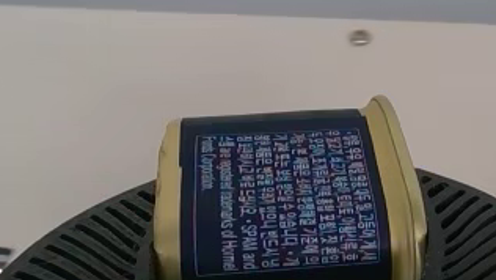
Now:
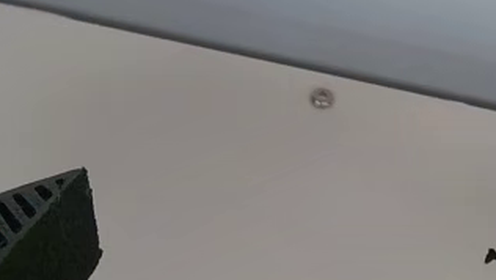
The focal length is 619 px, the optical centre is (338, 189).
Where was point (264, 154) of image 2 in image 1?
[318, 87]
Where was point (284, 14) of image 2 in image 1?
out of view
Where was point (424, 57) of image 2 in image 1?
out of view
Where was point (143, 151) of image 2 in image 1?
[218, 99]
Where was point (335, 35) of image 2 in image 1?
out of view
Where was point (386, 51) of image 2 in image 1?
out of view
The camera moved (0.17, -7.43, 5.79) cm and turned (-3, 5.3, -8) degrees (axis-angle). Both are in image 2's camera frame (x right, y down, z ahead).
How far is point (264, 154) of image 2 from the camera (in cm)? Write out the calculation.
Match in image 1: (318, 87)
Lens distortion: small
Without the rotation = (318, 87) rotated by (3, -5.3, 8) degrees = (277, 47)
Parallax in y = 47 − 154 = -107 px
Pixels from centre = 47 − 189 = -142 px
Depth = (focal length × move down − pixels from centre × move ahead) / parallax = (619 × (-7.43) − (-142) × 5.79) / (-107) = (-4599.17 − (-822.18)) / (-107) = -3776.99 / (-107) = 35.3 cm
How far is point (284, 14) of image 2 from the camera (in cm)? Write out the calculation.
Match in image 1: out of view, so can't triangulate
Depth by eye ≈ 39.9 cm
